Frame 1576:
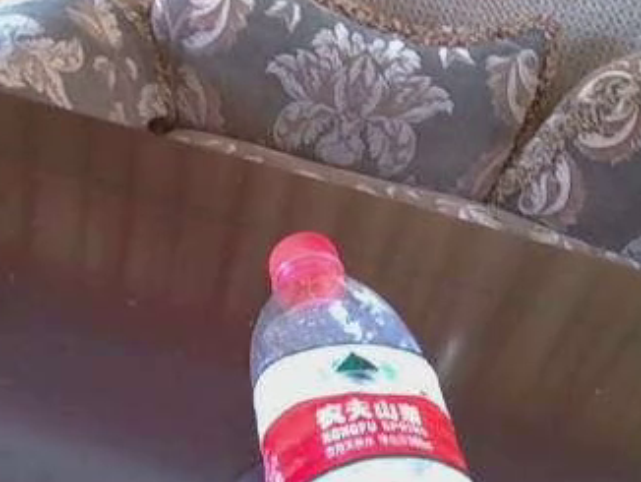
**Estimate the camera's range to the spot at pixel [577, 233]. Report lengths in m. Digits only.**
1.37

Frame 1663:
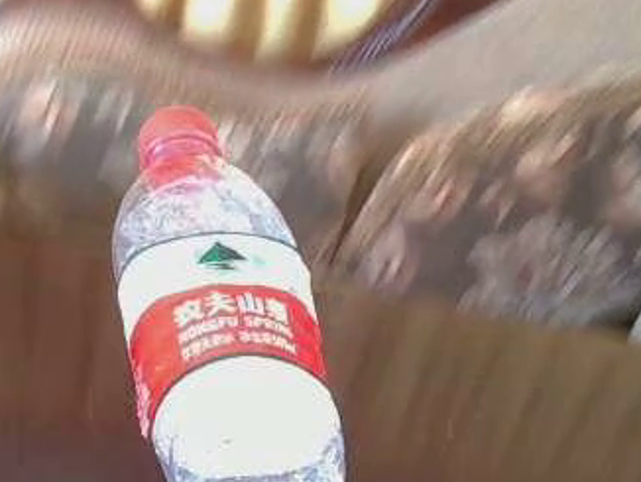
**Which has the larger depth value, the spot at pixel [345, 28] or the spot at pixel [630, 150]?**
spot at pixel [345, 28]

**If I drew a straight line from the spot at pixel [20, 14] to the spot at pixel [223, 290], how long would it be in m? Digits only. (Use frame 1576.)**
1.00

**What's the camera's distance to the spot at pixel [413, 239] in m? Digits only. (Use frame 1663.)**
1.39

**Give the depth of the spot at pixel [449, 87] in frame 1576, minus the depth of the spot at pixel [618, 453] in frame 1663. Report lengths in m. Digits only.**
1.00

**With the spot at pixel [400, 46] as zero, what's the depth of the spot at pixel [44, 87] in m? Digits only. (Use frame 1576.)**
-0.31

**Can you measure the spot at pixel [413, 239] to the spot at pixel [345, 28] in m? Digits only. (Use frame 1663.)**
0.88

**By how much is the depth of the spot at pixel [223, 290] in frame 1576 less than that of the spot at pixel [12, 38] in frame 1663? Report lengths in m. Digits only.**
1.08

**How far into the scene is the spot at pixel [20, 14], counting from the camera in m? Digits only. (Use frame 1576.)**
1.21

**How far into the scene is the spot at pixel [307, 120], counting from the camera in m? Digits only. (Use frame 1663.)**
1.45

